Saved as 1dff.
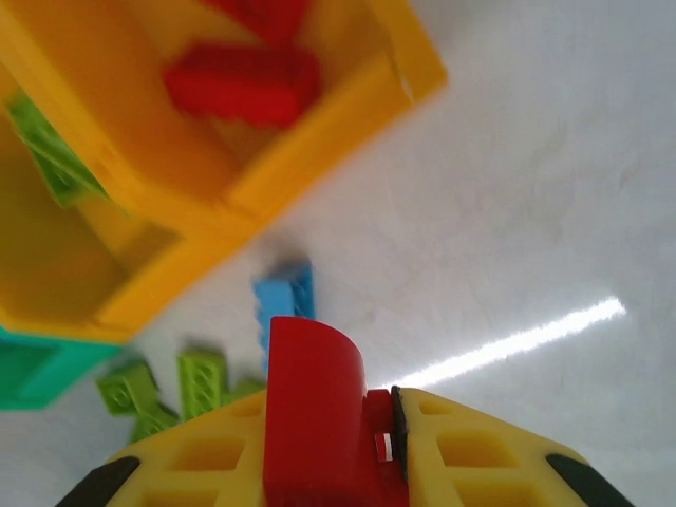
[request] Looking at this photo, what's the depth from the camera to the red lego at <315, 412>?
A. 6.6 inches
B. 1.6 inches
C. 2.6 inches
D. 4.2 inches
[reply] C
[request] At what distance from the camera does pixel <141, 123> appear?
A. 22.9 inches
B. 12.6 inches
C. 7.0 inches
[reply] C
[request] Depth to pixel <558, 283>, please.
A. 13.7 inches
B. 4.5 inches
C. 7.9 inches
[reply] C
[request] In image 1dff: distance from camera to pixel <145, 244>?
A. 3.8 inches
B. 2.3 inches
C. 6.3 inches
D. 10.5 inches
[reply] D
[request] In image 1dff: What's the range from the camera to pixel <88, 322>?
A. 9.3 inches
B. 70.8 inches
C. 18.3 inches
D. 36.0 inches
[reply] A
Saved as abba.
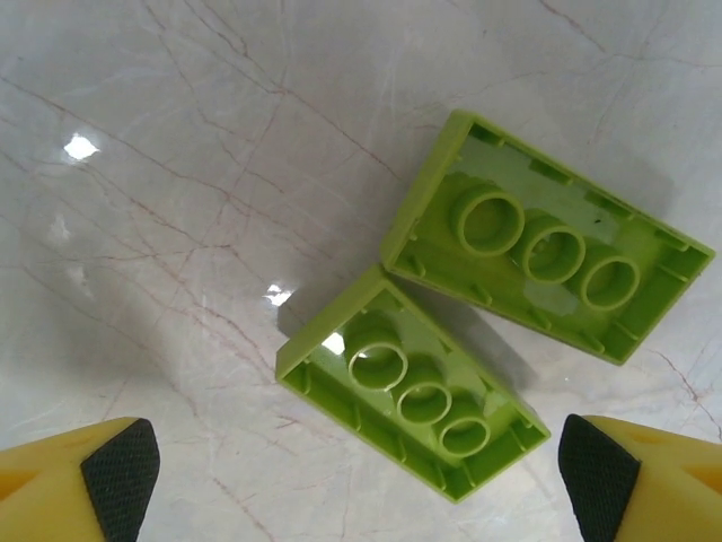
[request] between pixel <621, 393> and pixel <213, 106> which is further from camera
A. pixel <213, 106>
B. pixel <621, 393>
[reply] B
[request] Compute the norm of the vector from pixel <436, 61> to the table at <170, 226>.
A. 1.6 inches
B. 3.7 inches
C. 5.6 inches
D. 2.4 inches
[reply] D
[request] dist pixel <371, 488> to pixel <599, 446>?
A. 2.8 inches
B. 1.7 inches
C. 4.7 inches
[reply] A
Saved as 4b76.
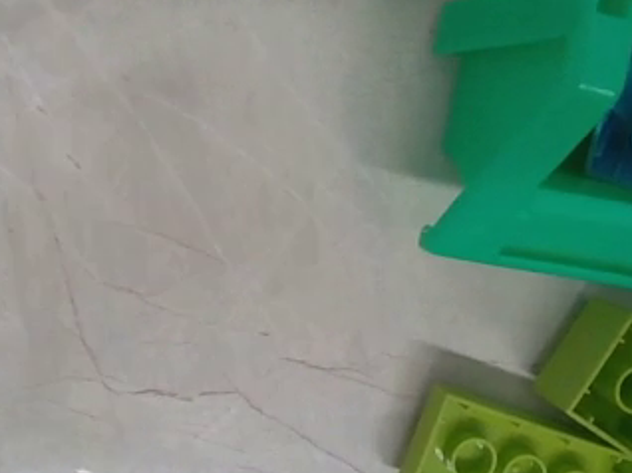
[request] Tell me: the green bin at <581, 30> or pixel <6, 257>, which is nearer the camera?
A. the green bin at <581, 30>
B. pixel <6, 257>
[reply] A
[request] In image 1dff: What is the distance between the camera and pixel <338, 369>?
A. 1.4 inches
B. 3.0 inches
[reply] B
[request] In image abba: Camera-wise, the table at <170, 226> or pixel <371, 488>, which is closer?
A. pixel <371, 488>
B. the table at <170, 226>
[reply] B
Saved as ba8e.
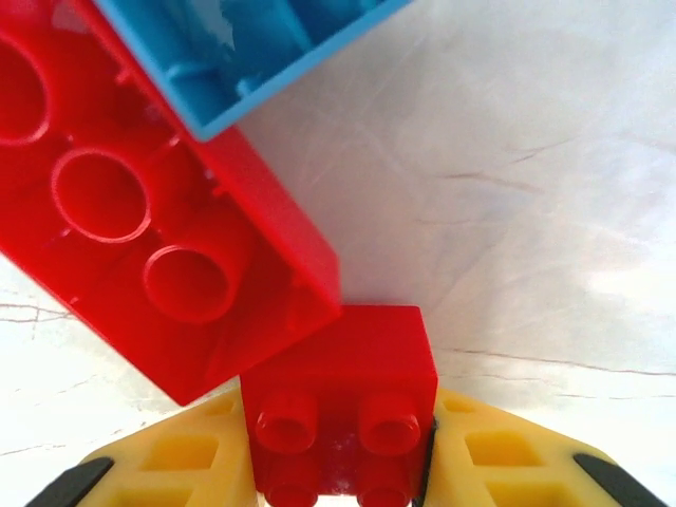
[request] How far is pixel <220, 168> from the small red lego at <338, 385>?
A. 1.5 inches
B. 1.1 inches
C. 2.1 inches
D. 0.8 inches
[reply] A
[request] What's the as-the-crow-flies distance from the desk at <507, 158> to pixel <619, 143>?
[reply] 0.8 inches
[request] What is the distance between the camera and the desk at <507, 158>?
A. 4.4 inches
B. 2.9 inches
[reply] B
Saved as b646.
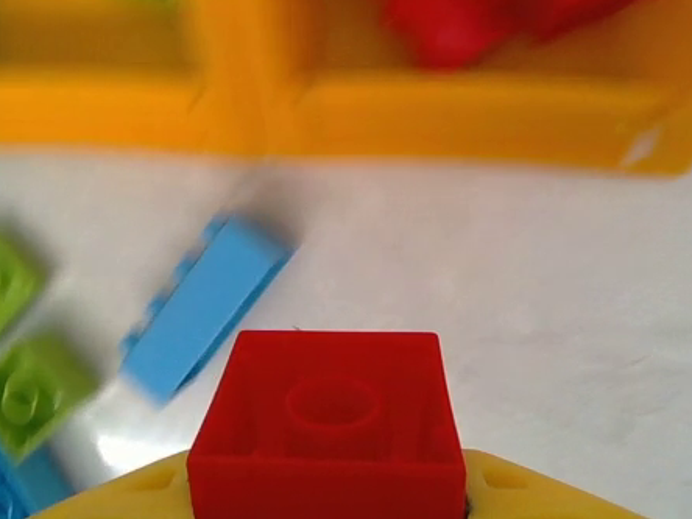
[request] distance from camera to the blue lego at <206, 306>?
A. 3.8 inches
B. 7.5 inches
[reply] B
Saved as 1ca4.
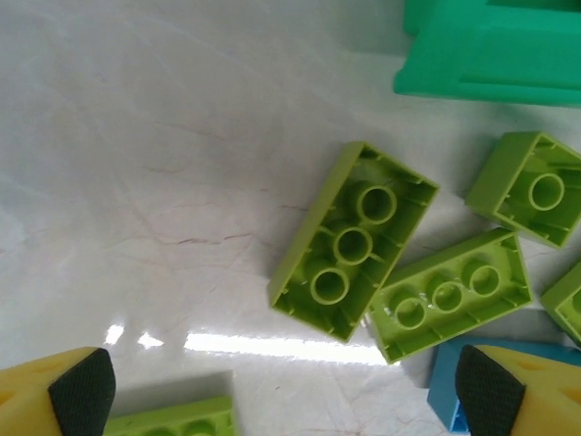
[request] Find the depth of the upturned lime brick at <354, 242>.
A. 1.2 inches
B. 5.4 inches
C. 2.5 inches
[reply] B
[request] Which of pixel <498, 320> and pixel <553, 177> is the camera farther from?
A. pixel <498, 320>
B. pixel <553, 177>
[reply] A
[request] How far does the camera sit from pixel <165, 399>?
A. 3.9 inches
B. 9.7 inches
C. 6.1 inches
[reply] C
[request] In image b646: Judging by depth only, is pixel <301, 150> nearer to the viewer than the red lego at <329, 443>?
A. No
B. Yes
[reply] A
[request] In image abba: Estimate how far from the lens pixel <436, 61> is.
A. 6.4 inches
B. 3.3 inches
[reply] B
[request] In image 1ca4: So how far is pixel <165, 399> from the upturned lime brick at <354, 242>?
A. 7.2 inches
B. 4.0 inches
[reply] B
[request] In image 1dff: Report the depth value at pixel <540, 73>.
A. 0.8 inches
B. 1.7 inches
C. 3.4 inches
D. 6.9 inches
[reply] D
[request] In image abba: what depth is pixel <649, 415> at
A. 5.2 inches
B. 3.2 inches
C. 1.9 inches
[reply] A
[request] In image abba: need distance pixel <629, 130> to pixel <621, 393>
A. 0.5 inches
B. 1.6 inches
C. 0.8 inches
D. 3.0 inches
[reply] D
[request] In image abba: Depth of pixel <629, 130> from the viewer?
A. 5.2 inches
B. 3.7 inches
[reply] B
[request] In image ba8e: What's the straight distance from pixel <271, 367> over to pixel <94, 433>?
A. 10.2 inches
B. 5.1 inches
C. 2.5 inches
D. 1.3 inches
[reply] C
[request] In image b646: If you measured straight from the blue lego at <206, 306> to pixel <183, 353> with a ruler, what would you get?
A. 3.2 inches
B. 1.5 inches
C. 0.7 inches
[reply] C
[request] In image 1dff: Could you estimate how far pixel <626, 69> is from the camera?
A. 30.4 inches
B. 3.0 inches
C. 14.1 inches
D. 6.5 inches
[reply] D
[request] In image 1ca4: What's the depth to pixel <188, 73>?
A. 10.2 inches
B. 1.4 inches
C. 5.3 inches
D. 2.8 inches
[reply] C
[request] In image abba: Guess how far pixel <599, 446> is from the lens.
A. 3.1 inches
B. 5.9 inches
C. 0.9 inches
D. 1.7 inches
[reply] A
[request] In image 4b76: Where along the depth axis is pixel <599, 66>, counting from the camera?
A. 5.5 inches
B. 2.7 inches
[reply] A
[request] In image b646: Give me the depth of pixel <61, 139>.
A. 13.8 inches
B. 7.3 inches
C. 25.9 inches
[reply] B
